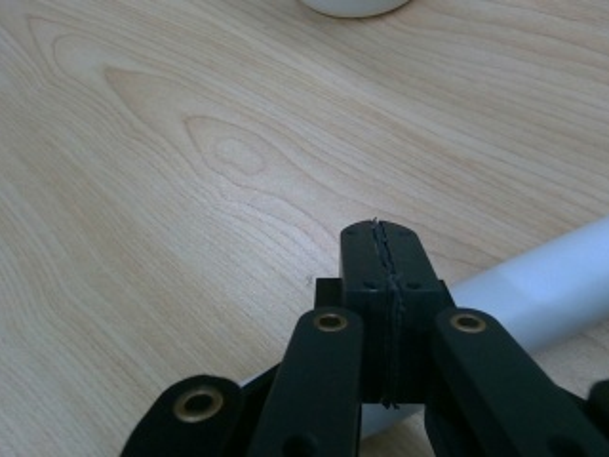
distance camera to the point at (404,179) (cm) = 14.5
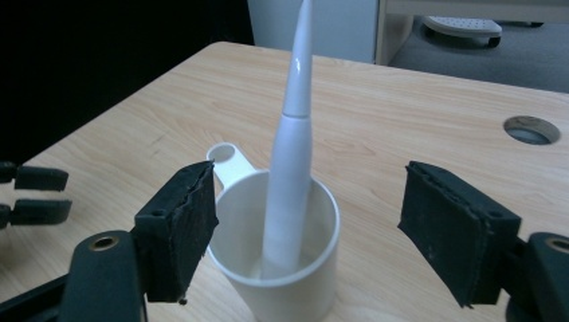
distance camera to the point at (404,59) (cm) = 154.4
